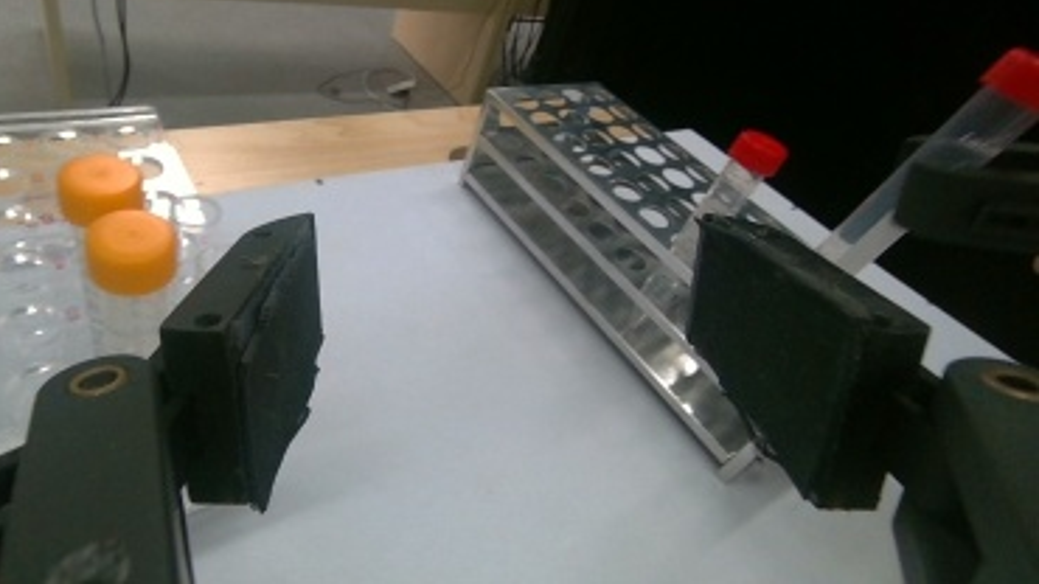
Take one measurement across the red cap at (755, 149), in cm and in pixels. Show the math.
Actual size ≈ 2.1 cm
Endpoints: (736, 137), (778, 165)
Size in pixels = sqrt((778 - 736)^2 + (165 - 137)^2) = 50 px
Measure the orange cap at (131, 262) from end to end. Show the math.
Actual size ≈ 2.0 cm
Endpoints: (131, 211), (131, 293)
Size in pixels = 293 - 211 = 82 px
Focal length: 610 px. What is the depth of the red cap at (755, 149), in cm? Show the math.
Distance from the camera = focal length * actual size / size in pixels = 610 * 2.1 / 50 = 25.6 cm
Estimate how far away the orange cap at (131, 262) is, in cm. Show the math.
Distance from the camera = focal length * actual size / size in pixels = 610 * 2.0 / 82 = 14.9 cm
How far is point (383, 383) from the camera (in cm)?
28.3
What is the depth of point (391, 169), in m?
0.417
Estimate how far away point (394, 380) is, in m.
0.285
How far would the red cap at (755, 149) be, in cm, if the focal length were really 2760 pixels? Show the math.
Distance from the camera = focal length * actual size / size in pixels = 2760 * 2.1 / 50 = 115.9 cm
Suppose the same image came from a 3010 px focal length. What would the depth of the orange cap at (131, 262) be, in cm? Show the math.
Distance from the camera = focal length * actual size / size in pixels = 3010 * 2.0 / 82 = 73.4 cm
